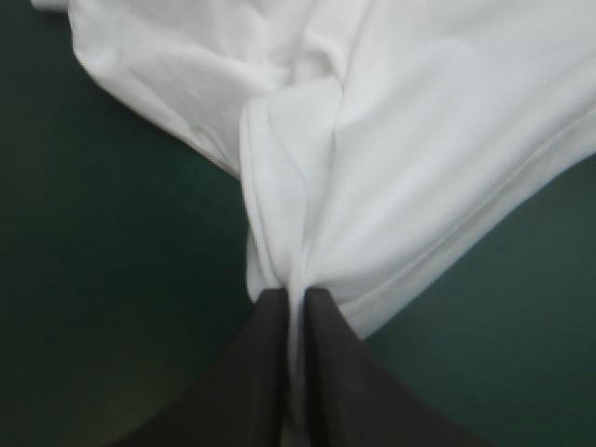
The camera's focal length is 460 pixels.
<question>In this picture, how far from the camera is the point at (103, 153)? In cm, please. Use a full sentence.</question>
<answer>The estimated depth of the point at (103, 153) from the camera is 23.5 cm.</answer>
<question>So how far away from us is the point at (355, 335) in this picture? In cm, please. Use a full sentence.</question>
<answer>In this image, the depth of the point at (355, 335) is roughly 9.1 cm.</answer>
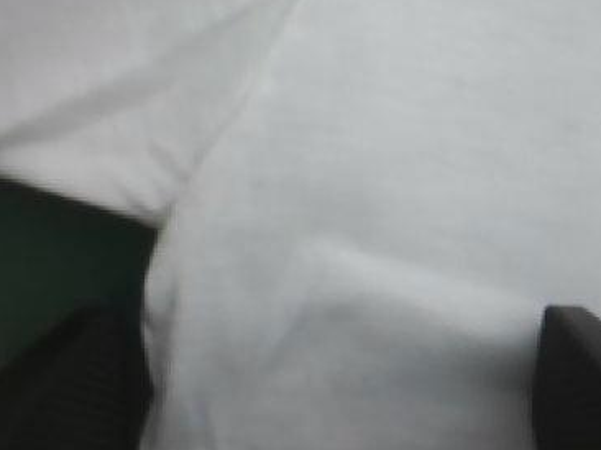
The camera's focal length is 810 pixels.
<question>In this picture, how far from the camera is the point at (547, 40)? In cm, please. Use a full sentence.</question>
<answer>The estimated depth of the point at (547, 40) from the camera is 12.5 cm.</answer>
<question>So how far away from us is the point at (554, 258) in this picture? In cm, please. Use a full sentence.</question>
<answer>In this image, the depth of the point at (554, 258) is roughly 12.5 cm.</answer>
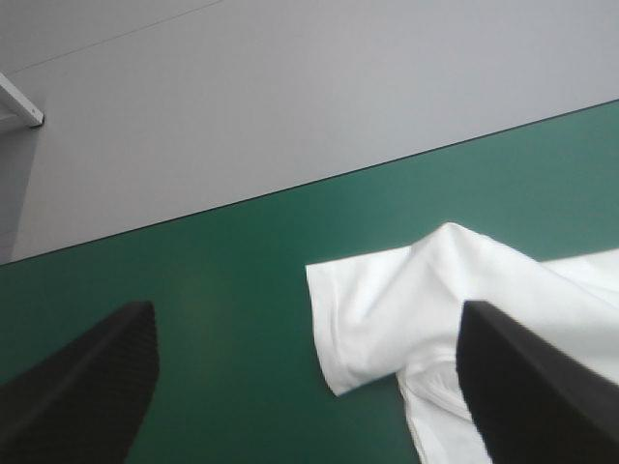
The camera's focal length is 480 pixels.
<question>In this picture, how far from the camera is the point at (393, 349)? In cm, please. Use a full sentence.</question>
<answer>The estimated depth of the point at (393, 349) from the camera is 32.8 cm.</answer>
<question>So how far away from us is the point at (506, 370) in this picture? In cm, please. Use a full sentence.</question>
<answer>In this image, the depth of the point at (506, 370) is roughly 9.5 cm.</answer>
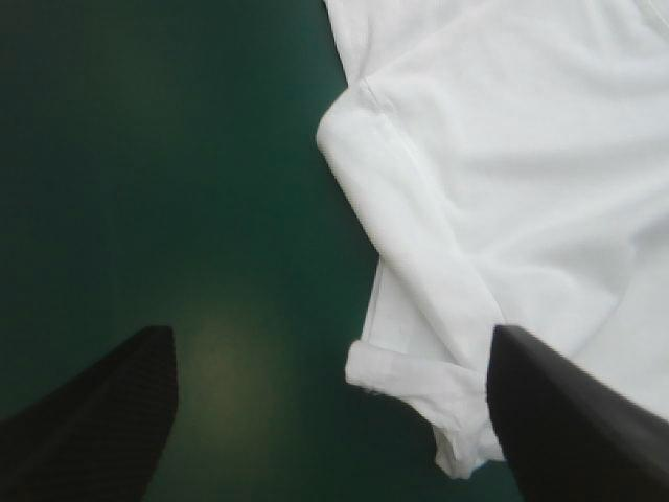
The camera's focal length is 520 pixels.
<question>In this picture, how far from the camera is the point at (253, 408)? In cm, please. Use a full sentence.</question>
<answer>The estimated depth of the point at (253, 408) from the camera is 31.7 cm.</answer>
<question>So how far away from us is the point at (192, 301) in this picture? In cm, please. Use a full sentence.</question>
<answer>In this image, the depth of the point at (192, 301) is roughly 32.7 cm.</answer>
